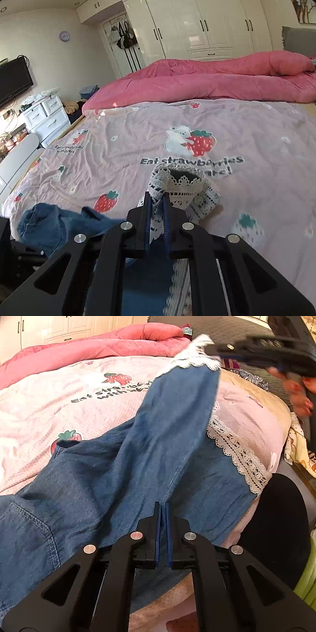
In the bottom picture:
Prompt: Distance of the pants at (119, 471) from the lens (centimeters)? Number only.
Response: 15.6

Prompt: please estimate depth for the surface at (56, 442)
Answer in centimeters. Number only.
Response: 20.1

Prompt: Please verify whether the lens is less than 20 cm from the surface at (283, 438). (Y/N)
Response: N

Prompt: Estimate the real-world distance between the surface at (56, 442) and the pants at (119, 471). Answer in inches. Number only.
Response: 5.6

